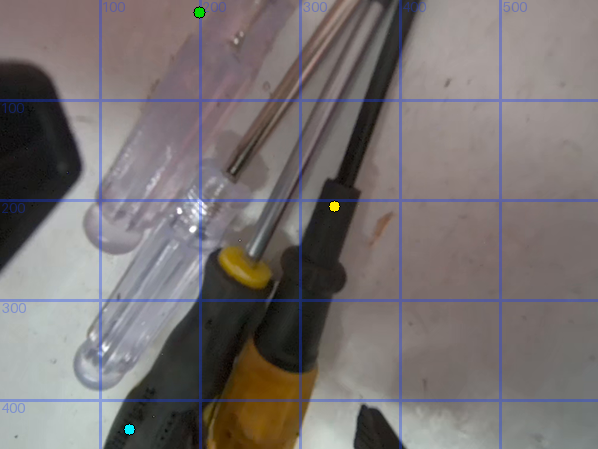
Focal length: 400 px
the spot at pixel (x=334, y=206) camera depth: 9 cm.
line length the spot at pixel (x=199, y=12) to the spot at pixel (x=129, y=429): 10 cm.
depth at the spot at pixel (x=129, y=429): 11 cm.
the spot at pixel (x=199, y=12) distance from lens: 10 cm.
